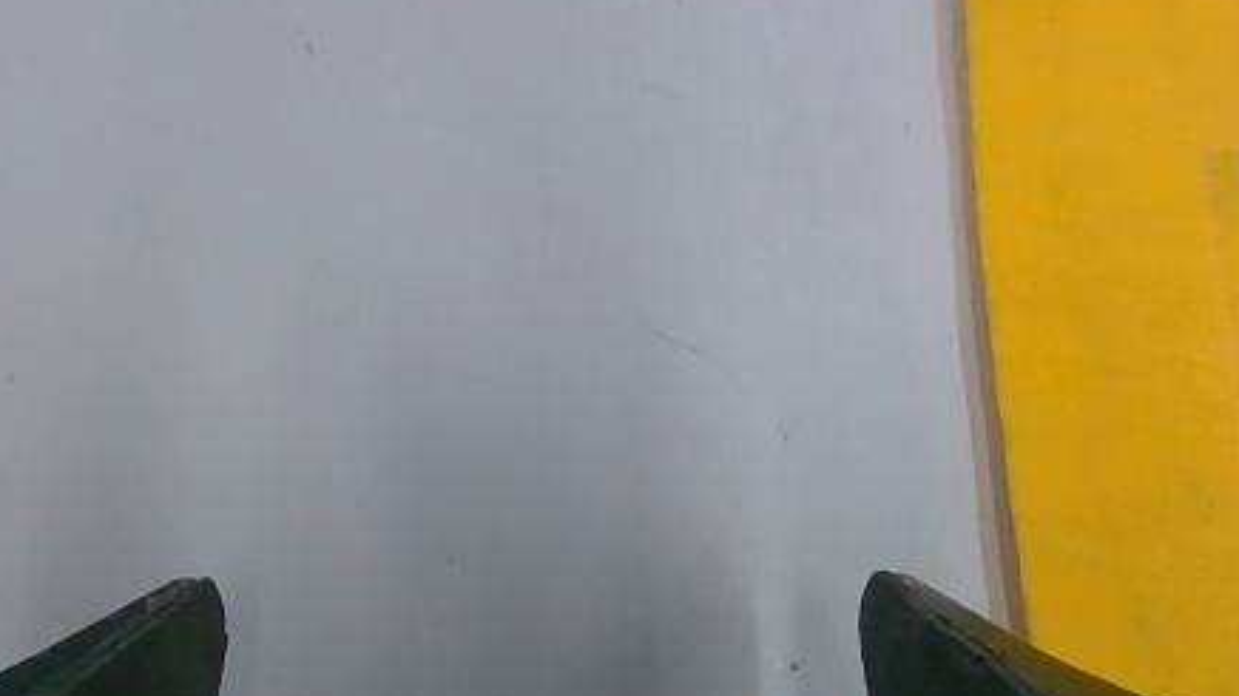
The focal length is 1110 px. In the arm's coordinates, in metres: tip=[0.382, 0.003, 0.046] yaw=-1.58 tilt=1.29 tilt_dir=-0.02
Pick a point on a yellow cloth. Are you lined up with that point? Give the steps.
Yellow cloth: pixel (1200, 129)
Going straight down, the gripper lands at: (535, 661)
Offset right in the image ≈ 0.129 m
Offset up in the image ≈ 0.102 m
Image right, in the arm's axes = (cos(yaw), sin(yaw)) = (cos(-1.58), sin(-1.58)) = (-0.009, -1.000)
Image up, in the arm's axes = (-sin(yaw), cos(yaw)) = (1.000, -0.009)
Move = offset right × image right + offset up × image up = 0.129 × (-0.009, -1.000) + 0.102 × (1.000, -0.009) = (0.101, -0.130) m
Goal = tip + move = (0.382, 0.003) + (0.101, -0.130) = (0.483, -0.127) m
Length of the move = √(0.101² + (-0.130)²) = 0.165 m
Lined up (within 0.02 m)? 0.165 ≥ 0.02, so no
